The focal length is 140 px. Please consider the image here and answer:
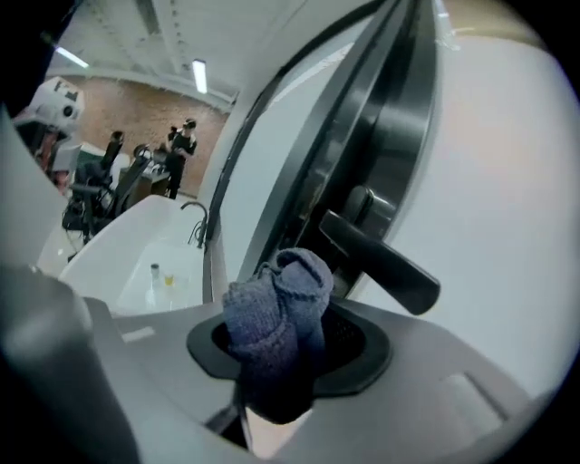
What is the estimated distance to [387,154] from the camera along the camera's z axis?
0.132 metres

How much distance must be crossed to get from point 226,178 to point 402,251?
1.746m

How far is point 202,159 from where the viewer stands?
2.650 metres

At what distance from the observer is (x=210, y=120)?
2441 mm

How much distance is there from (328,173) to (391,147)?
86 millimetres

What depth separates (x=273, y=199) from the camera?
0.753 feet

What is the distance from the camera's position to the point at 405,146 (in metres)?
0.116

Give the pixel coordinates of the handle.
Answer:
(381,264)

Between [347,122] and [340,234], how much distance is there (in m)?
0.153

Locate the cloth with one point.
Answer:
(277, 308)

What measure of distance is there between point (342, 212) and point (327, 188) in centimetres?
3.5

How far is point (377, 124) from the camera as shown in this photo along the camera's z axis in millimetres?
141

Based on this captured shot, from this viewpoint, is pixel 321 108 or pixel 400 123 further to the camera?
pixel 321 108

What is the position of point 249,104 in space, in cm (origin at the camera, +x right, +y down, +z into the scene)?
(-70.5, -214.4, 186.3)

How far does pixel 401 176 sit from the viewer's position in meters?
0.121

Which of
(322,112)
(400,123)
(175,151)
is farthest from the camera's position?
(175,151)

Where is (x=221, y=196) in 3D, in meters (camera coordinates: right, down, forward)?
(-0.826, -0.376, 1.530)

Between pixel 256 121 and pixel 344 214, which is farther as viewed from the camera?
pixel 256 121

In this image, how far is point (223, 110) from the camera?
243.1 cm
